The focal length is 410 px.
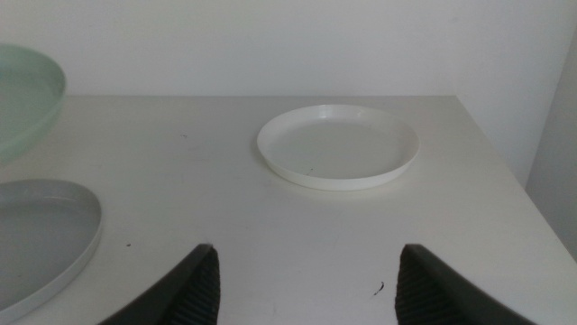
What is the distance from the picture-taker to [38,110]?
0.375 meters

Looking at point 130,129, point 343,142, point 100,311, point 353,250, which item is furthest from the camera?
point 130,129

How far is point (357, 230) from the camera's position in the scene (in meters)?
0.358

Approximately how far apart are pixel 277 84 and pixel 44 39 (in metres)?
0.354

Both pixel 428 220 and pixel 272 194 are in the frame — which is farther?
pixel 272 194

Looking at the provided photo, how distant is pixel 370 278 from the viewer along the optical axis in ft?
1.019

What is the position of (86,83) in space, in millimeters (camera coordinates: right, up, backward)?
(-321, 123, -649)

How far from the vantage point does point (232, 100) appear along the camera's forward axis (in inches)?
24.53

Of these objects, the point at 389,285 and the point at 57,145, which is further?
the point at 57,145

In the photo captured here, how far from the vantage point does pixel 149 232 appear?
1.193 ft

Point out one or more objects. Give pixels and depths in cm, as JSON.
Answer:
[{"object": "grey bowl", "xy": [36, 238], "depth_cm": 35.8}, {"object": "white bowl", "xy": [338, 145], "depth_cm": 48.7}]

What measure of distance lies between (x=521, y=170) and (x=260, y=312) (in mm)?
566

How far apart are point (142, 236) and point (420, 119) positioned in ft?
1.247

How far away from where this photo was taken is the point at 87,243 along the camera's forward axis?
35.2 cm

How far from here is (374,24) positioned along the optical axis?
1.865ft

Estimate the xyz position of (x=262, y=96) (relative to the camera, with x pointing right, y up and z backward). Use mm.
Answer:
(-40, 102, -634)

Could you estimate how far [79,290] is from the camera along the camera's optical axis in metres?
0.308

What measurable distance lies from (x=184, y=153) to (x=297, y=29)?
0.243 meters
